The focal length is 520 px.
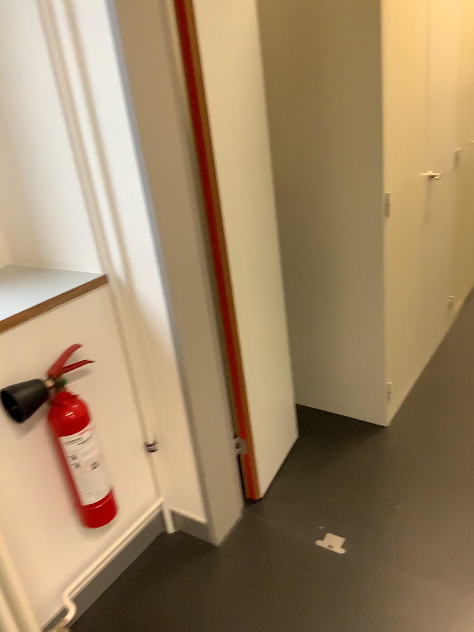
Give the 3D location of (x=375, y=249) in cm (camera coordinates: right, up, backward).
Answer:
(53, 23, -198)

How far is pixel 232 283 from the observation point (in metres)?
1.65

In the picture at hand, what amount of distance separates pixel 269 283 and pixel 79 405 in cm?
84

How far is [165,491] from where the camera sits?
1.82m

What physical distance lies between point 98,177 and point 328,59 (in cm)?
93

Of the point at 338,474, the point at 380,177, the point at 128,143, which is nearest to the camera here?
the point at 128,143

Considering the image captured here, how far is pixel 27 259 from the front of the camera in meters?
1.73

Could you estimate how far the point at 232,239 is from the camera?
64.3 inches

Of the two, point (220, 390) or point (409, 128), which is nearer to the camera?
point (220, 390)

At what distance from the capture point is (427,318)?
106 inches

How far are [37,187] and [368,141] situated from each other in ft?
3.63

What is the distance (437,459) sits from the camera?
203 cm

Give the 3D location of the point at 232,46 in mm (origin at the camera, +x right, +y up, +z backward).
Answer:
(-11, 770, -1539)

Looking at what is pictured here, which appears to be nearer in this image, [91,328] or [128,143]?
[128,143]

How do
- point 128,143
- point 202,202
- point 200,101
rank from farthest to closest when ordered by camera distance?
point 202,202
point 200,101
point 128,143

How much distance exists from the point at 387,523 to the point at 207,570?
62cm

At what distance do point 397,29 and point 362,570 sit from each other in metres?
1.84

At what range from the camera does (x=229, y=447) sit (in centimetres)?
183

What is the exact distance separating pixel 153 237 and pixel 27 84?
53 cm

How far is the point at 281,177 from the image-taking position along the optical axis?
2.08m

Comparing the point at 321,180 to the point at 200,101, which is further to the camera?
the point at 321,180

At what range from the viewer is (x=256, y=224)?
5.82ft

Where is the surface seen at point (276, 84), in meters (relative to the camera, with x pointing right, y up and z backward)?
(0.15, 0.83, -1.93)
